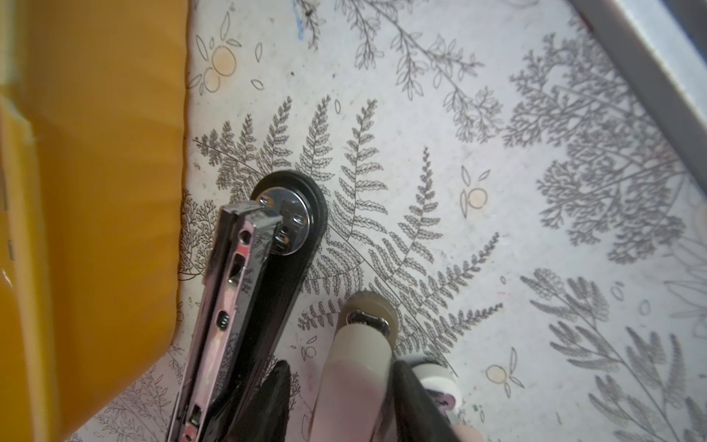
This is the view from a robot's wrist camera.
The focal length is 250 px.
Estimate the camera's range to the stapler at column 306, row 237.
about 4.3 in
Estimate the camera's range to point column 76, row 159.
about 2.9 in
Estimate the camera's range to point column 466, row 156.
about 3.9 in
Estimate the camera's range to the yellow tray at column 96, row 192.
about 3.2 in
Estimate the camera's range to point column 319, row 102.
about 4.2 in
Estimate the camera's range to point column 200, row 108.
about 4.7 in
